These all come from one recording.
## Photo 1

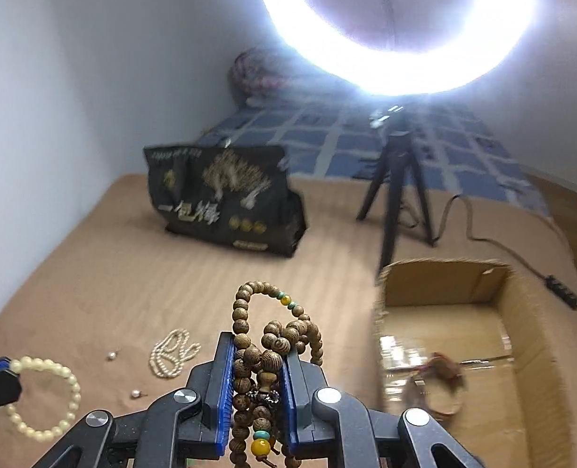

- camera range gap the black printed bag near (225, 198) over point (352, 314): 0.07 meters.
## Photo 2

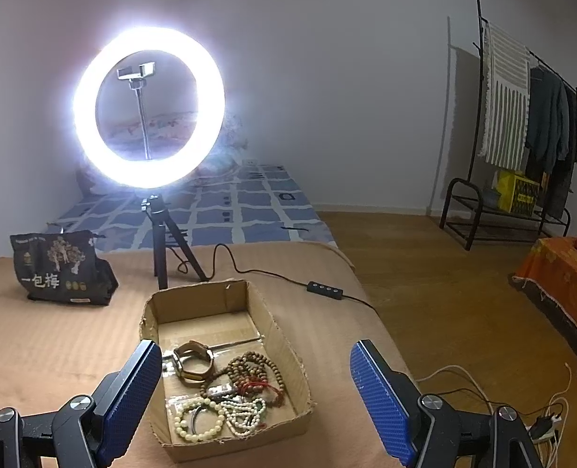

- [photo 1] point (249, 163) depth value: 0.33 meters.
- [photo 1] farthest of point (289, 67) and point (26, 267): Point (289, 67).
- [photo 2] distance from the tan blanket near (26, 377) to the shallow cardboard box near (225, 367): 0.33 meters.
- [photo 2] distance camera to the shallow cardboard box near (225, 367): 0.35 meters.
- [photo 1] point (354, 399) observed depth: 0.07 meters.
